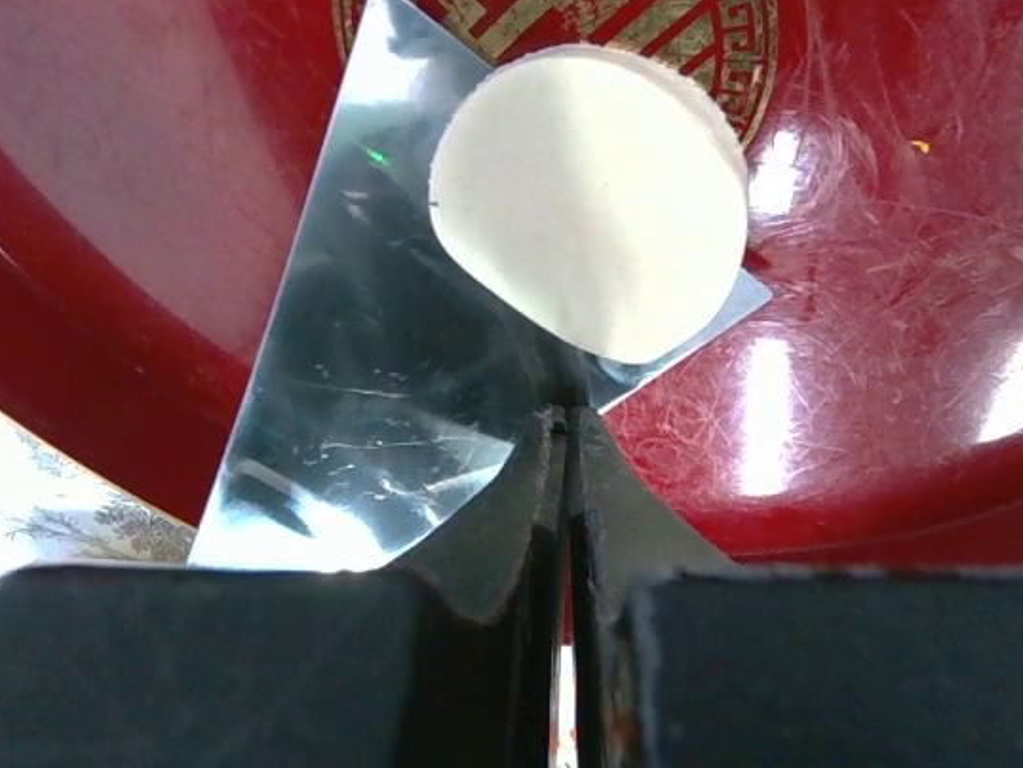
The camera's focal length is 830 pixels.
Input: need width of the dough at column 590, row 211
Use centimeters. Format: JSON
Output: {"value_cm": 4.6}
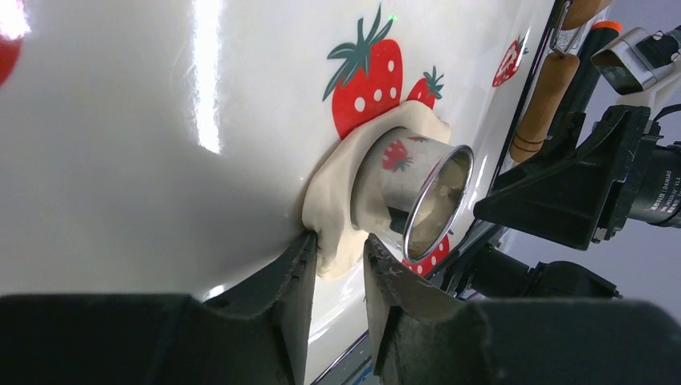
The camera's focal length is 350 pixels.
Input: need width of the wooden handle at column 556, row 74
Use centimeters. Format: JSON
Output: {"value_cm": 2.8}
